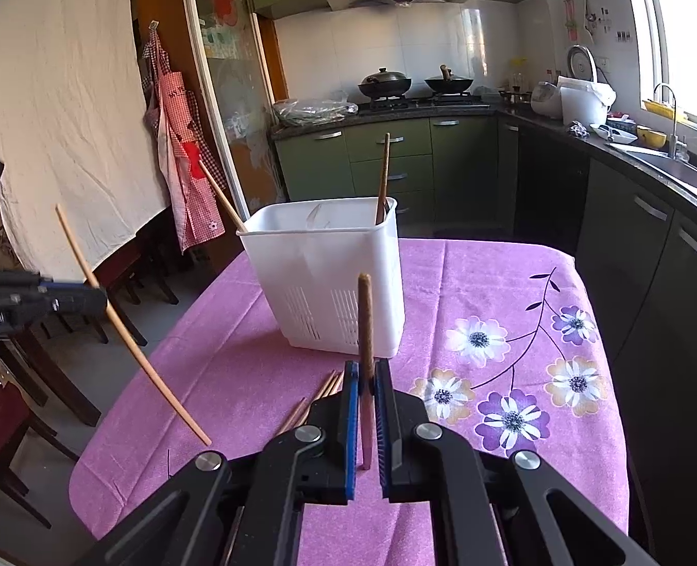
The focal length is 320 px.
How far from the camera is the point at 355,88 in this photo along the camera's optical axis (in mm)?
1876

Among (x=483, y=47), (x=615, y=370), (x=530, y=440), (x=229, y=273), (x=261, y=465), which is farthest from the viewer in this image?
(x=483, y=47)

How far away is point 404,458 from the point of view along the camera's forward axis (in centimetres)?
7.2

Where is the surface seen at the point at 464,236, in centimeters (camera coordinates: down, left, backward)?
(-28.2, -69.4, -180.9)

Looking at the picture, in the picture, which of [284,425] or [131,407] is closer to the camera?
[284,425]

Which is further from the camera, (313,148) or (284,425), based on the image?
(313,148)

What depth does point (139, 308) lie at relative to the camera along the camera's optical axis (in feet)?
6.30

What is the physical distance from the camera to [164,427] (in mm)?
297

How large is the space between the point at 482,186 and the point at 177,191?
1.63 meters

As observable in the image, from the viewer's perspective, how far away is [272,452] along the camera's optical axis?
0.229 ft

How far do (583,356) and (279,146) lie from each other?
69.92 inches

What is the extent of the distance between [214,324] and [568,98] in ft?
4.64

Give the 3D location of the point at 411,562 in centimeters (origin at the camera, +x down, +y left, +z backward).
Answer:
(20.2, -4.3, -16.0)

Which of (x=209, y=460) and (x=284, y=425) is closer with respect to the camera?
(x=209, y=460)

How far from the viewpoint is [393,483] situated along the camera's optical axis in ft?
0.21

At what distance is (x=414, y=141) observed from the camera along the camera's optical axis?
5.280 ft

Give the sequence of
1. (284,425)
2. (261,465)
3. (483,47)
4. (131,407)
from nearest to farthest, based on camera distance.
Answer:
1. (261,465)
2. (284,425)
3. (131,407)
4. (483,47)

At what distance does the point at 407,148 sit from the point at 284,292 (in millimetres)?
1582

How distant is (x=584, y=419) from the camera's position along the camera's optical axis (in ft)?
0.70

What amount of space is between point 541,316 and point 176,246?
2.37 m

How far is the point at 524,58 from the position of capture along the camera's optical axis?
5.090ft

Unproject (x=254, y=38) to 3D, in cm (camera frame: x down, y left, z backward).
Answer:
(-147.1, 57.6, -142.5)

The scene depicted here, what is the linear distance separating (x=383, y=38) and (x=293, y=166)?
111.2 cm
